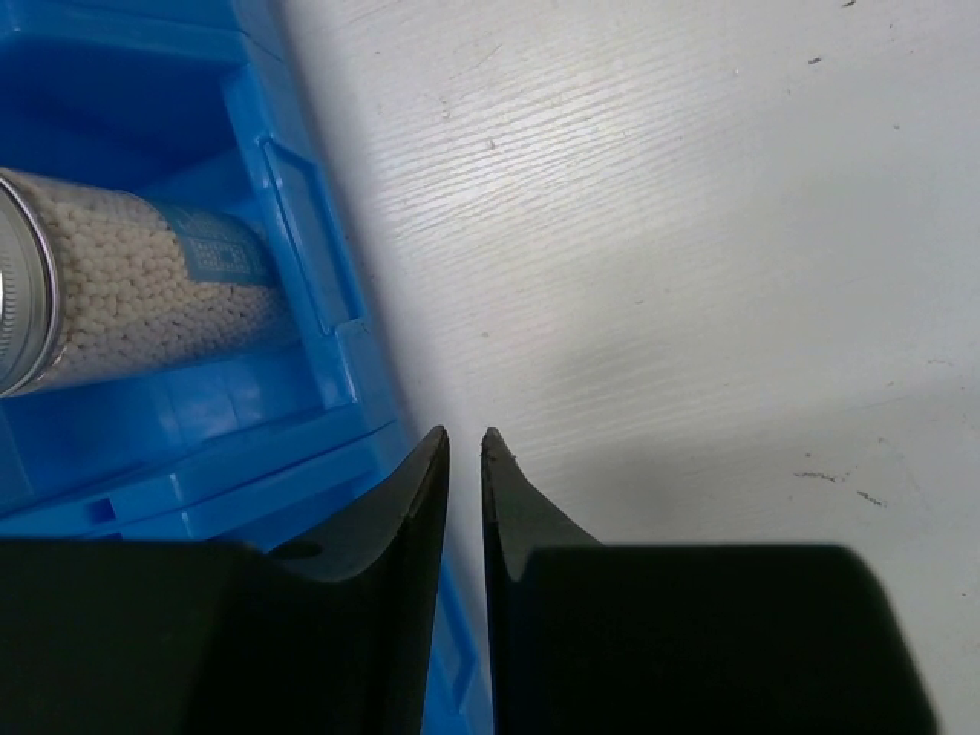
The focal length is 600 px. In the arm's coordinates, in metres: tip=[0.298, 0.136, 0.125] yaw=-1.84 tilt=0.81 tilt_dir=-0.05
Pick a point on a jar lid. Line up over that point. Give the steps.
Jar lid: pixel (28, 274)
Where the gripper would land: (534, 388)
Gap right in the image ≈ -0.091 m
Gap up in the image ≈ 0.039 m
Image right, in the arm's axes = (cos(yaw), sin(yaw)) = (cos(-1.84), sin(-1.84)) = (-0.266, -0.964)
Image up, in the arm's axes = (-sin(yaw), cos(yaw)) = (0.964, -0.266)
Move = gap right × image right + gap up × image up = -0.091 × (-0.266, -0.964) + 0.039 × (0.964, -0.266) = (0.062, 0.077) m
Goal = tip + move = (0.298, 0.136) + (0.062, 0.077) = (0.360, 0.213) m
Length of the move = √(0.062² + 0.077²) = 0.099 m
Lined up to begin with (within 0.02 m)? 0.099 ≥ 0.02, so no
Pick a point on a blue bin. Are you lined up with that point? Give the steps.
Blue bin: pixel (147, 98)
Where the gripper would land: (534, 388)
Gap right in the image ≈ -0.132 m
Gap up in the image ≈ 0.108 m
Image right, in the arm's axes = (cos(yaw), sin(yaw)) = (cos(-1.84), sin(-1.84)) = (-0.266, -0.964)
Image up, in the arm's axes = (-sin(yaw), cos(yaw)) = (0.964, -0.266)
Move = gap right × image right + gap up × image up = -0.132 × (-0.266, -0.964) + 0.108 × (0.964, -0.266) = (0.139, 0.099) m
Goal = tip + move = (0.298, 0.136) + (0.139, 0.099) = (0.437, 0.235) m
Length of the move = √(0.139² + 0.099²) = 0.171 m
Lined up (within 0.02 m)? 0.171 ≥ 0.02, so no
